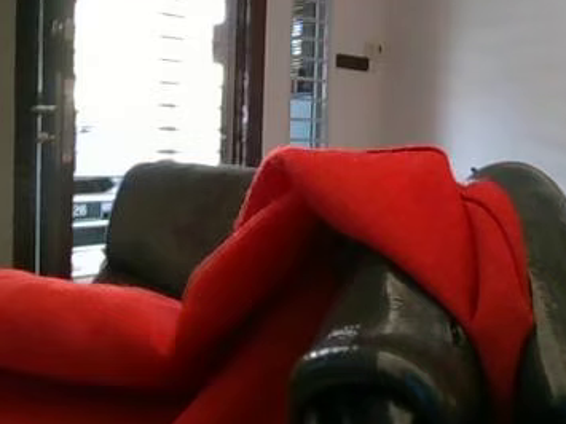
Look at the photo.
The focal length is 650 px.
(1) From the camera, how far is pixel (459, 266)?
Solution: The camera is 6.1 centimeters from pixel (459, 266).
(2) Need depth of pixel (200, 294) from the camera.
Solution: Pixel (200, 294) sits about 8.7 centimeters away.
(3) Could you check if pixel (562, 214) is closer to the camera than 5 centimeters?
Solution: no
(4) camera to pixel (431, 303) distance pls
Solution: About 6.0 centimeters from the camera.
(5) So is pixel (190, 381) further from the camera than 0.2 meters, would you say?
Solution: no
